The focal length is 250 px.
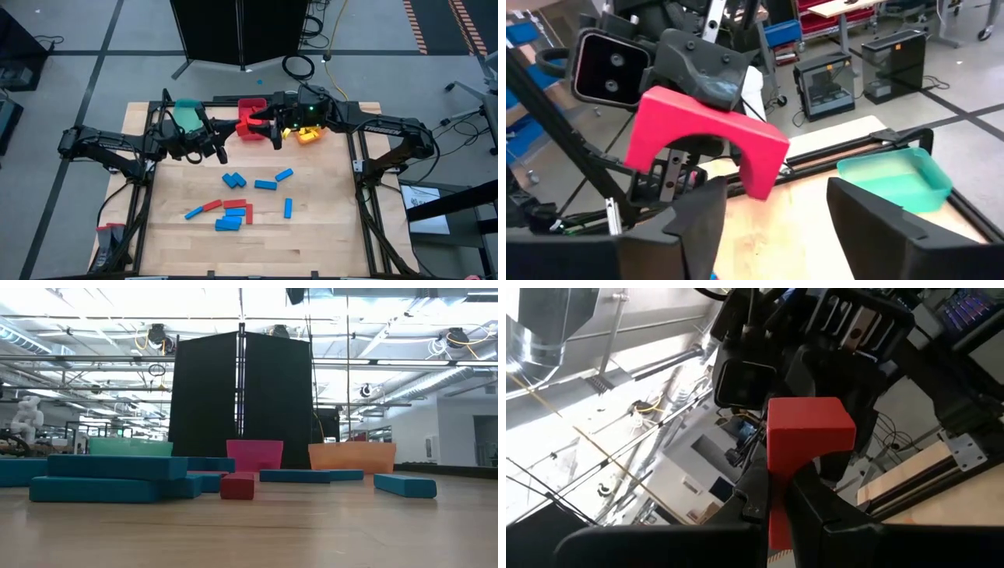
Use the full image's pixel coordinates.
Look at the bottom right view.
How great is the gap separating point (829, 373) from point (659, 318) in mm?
3841

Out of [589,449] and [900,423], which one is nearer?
[900,423]

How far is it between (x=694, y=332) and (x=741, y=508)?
4918 millimetres

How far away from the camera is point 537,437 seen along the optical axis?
2714mm

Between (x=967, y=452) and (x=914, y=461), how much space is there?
16.1 centimetres

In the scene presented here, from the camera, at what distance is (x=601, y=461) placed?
386.0 centimetres

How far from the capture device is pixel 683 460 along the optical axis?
5300 millimetres

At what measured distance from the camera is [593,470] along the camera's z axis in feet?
12.307

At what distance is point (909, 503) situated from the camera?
1.983ft

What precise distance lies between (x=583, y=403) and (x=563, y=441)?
0.716 metres

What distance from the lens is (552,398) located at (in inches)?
96.39

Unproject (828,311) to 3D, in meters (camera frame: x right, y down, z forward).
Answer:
(0.044, -0.073, 0.153)

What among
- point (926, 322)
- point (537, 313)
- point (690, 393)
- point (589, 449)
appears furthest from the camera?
point (690, 393)

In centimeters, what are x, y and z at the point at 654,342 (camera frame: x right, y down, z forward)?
(-150.2, -128.1, 367.1)

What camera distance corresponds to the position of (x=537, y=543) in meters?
1.067

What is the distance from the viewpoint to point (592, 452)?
143.23 inches

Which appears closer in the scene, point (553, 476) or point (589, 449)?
point (553, 476)
